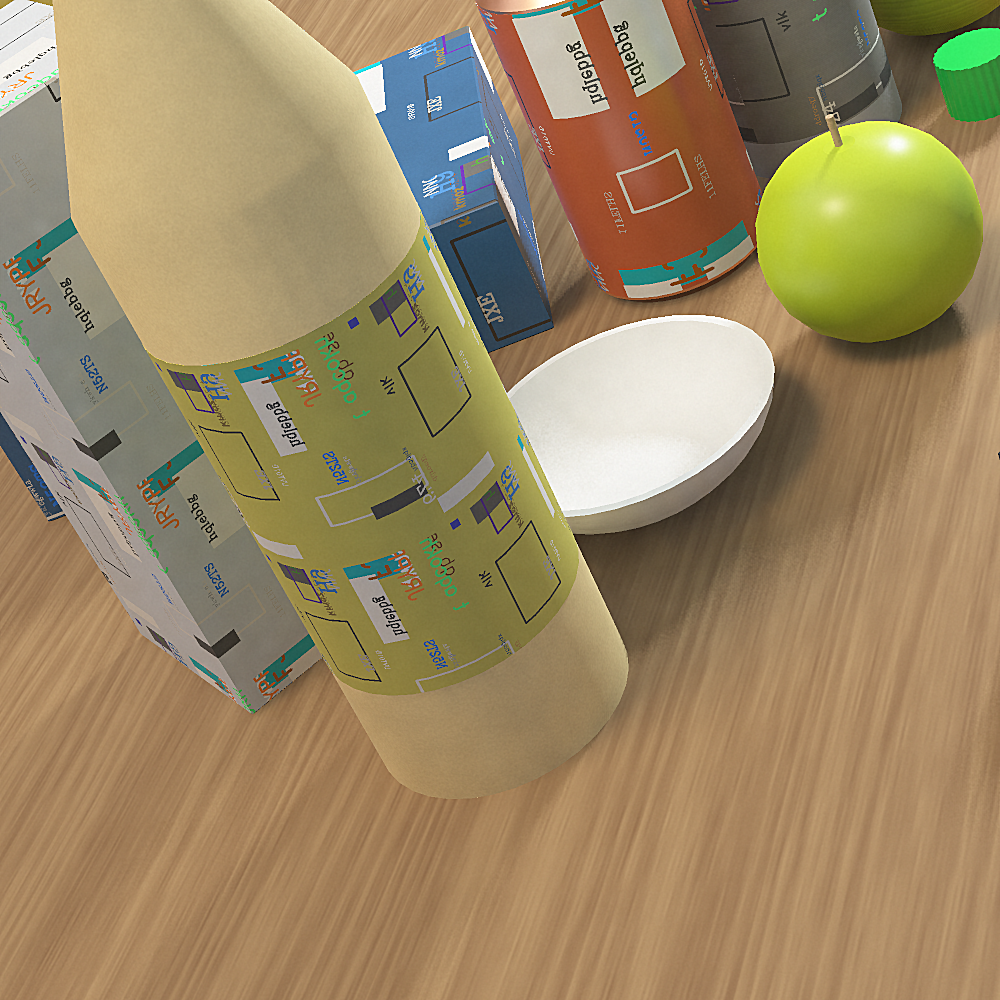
(1) Pick the nearer of the spot at pixel 985,654 and the spot at pixel 834,233.
(A) the spot at pixel 985,654
(B) the spot at pixel 834,233
Solution: (A) the spot at pixel 985,654
(2) Who's farther from the camera here, the bowl @ 645,417 or the spot at pixel 510,649?
(A) the bowl @ 645,417
(B) the spot at pixel 510,649
Solution: (A) the bowl @ 645,417
(3) Tell me how far into the scene the spot at pixel 478,378 sits, measured from the camera.
(A) 0.874 metres
(B) 2.224 metres
(C) 1.394 metres
(D) 0.548 metres
Solution: (D) 0.548 metres
(4) How far is the spot at pixel 509,684 from me, looking through this camera?
(A) 0.221 metres
(B) 0.574 metres
(C) 0.356 metres
Solution: (B) 0.574 metres
(5) The spot at pixel 240,449 — depth?
(A) 0.296 metres
(B) 0.533 metres
Solution: (B) 0.533 metres
(6) Calculate the distance from the spot at pixel 240,449 to the bowl @ 645,417.
(A) 0.200 metres
(B) 0.079 metres
(C) 0.126 metres
Solution: (A) 0.200 metres
(7) Judging from the image, how far is the spot at pixel 478,378 from the spot at pixel 509,684?
(A) 0.083 metres
(B) 0.403 metres
(C) 0.886 metres
(D) 0.183 metres
Solution: (A) 0.083 metres
